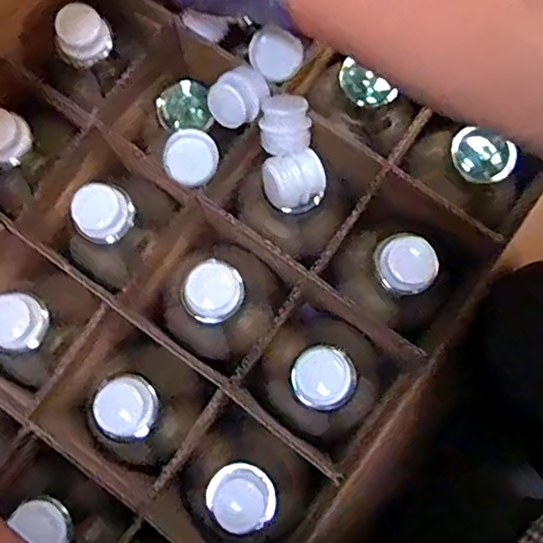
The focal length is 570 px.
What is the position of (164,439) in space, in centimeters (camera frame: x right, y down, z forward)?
(-9.4, 14.8, 50.8)

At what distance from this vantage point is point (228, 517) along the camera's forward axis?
42.1 centimetres

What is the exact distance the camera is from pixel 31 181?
537 millimetres

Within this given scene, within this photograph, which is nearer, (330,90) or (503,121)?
(503,121)

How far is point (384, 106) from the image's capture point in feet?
1.664

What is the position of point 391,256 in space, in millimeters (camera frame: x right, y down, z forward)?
(97, -12, 466)

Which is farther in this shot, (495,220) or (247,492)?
(495,220)

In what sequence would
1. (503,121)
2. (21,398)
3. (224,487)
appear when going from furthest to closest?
(21,398), (224,487), (503,121)

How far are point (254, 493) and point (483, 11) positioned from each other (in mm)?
358

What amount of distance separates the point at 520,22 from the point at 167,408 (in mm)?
404

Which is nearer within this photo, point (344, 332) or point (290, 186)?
point (290, 186)

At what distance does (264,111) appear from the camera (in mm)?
470

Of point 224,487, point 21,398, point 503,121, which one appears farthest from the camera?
point 21,398

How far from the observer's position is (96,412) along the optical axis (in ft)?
1.445

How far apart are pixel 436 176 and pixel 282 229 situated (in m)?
0.146

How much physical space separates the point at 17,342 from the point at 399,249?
0.317m

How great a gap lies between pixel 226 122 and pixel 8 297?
0.742 ft

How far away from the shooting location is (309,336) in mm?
522

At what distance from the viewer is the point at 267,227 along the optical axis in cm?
51.2

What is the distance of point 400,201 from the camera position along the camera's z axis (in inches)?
20.65

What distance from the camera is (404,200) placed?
20.56 inches

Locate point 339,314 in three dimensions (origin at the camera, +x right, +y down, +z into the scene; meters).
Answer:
(0.062, 0.040, 0.525)

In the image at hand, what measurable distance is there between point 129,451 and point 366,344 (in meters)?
0.229
